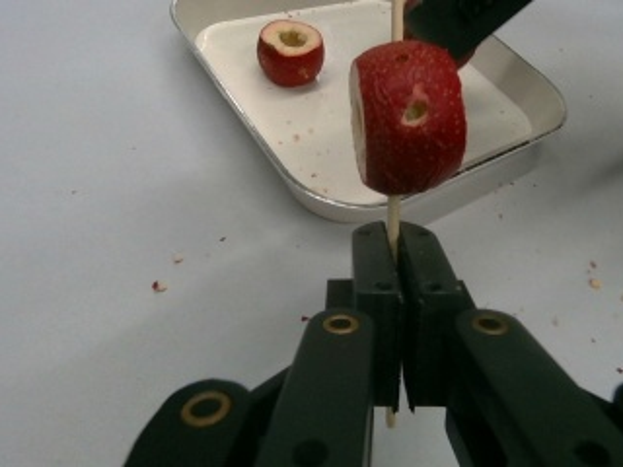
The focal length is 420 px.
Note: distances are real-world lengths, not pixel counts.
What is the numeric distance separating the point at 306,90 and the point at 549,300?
136 mm

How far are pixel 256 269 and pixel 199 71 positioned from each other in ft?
0.352

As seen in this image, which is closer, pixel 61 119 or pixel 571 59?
pixel 61 119

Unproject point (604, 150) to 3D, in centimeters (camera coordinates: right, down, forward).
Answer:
(15.2, -4.3, 20.6)

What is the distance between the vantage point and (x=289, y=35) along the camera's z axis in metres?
0.190

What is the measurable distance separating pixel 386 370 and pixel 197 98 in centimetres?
15.5

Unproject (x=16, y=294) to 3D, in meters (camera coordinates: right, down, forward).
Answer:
(-0.086, 0.018, 0.130)

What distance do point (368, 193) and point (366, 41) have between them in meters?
0.107

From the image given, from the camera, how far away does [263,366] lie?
12.6 cm

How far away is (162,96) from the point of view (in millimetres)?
186

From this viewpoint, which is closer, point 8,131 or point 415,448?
point 415,448

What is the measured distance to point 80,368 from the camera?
0.120m

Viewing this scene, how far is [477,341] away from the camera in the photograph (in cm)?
5.8

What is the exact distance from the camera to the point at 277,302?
138 mm

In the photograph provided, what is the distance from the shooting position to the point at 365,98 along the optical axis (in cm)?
7.2

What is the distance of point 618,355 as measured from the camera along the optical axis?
0.460 feet

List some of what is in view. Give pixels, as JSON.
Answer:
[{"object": "thin wooden skewer", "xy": [392, 209]}]

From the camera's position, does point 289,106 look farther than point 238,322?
Yes
